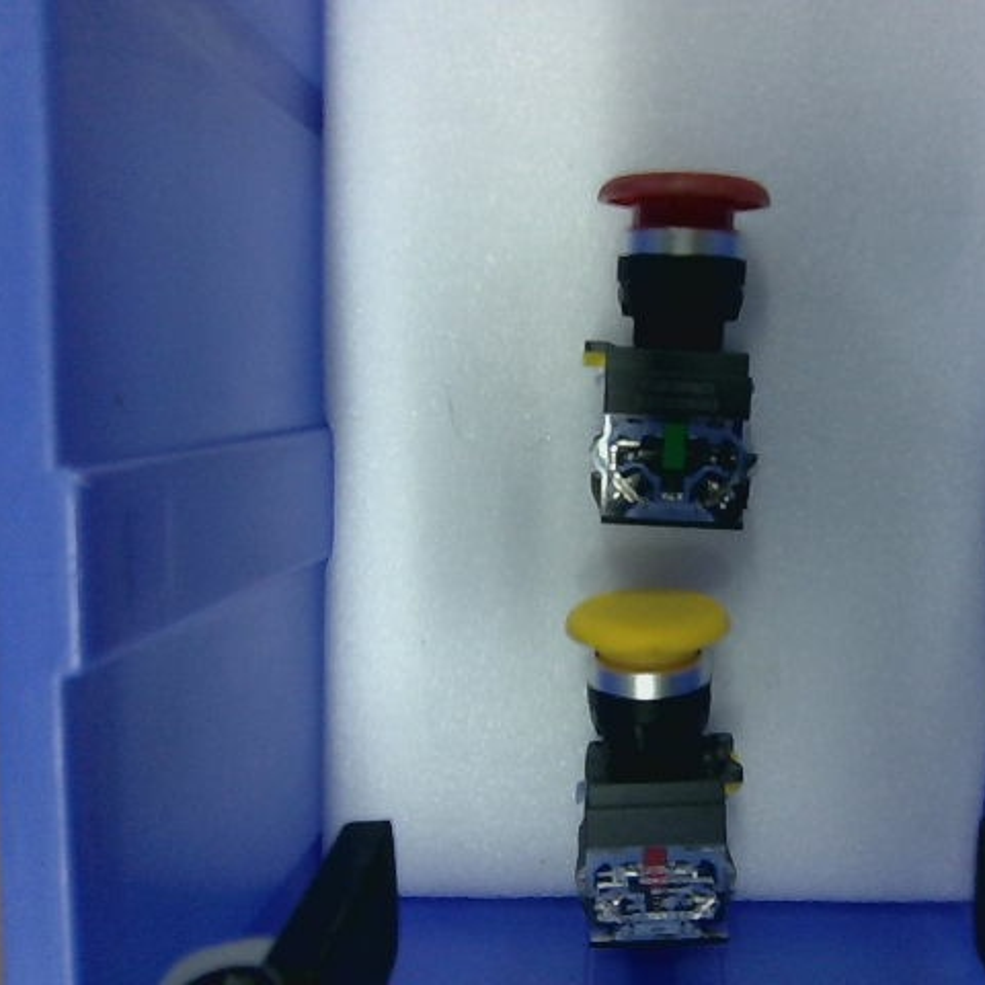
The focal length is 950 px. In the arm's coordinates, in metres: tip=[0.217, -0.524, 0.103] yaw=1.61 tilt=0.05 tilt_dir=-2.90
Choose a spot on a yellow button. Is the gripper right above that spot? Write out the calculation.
Yellow button: pixel (641, 631)
Spot straight below the gripper: (680, 730)
Error right in the picture ≈ -0.008 m
Error up in the picture ≈ 0.022 m
Picture right, in the arm's axes = (cos(yaw), sin(yaw)) = (cos(1.61), sin(1.61)) = (-0.039, 0.999)
Picture up, in the arm's axes = (-sin(yaw), cos(yaw)) = (-0.999, -0.039)
Move = error right · picture right + error up · picture up = -0.008 · (-0.039, 0.999) + 0.022 · (-0.999, -0.039) = (-0.022, -0.009) m
Goal = tip + move = (0.217, -0.524) + (-0.022, -0.009) = (0.195, -0.533) m
Length of the move = √((-0.022)² + (-0.009)²) = 0.024 m
Lined up (within 0.02 m)? 0.024 ≥ 0.02, so no
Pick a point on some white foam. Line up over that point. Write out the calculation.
White foam: pixel (481, 117)
Spot straight below the gripper: (680, 730)
Error right in the picture ≈ -0.044 m
Error up in the picture ≈ 0.145 m
Picture right, in the arm's axes = (cos(yaw), sin(yaw)) = (cos(1.61), sin(1.61)) = (-0.039, 0.999)
Picture up, in the arm's axes = (-sin(yaw), cos(yaw)) = (-0.999, -0.039)
Move = error right · picture right + error up · picture up = -0.044 · (-0.039, 0.999) + 0.145 · (-0.999, -0.039) = (-0.143, -0.050) m
Goal = tip + move = (0.217, -0.524) + (-0.143, -0.050) = (0.074, -0.574) m
Length of the move = √((-0.143)² + (-0.050)²) = 0.151 m
Lined up to begin with (within 0.02 m)? 0.151 ≥ 0.02, so no
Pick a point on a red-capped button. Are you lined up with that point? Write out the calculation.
Red-capped button: pixel (690, 200)
Spot straight below the gripper: (680, 730)
Error right in the picture ≈ 0.004 m
Error up in the picture ≈ 0.116 m
Picture right, in the arm's axes = (cos(yaw), sin(yaw)) = (cos(1.61), sin(1.61)) = (-0.039, 0.999)
Picture up, in the arm's axes = (-sin(yaw), cos(yaw)) = (-0.999, -0.039)
Move = error right · picture right + error up · picture up = 0.004 · (-0.039, 0.999) + 0.116 · (-0.999, -0.039) = (-0.116, -0.001) m
Goal = tip + move = (0.217, -0.524) + (-0.116, -0.001) = (0.101, -0.525) m
Length of the move = √((-0.116)² + (-0.001)²) = 0.116 m
Lined up (within 0.02 m)? 0.116 ≥ 0.02, so no
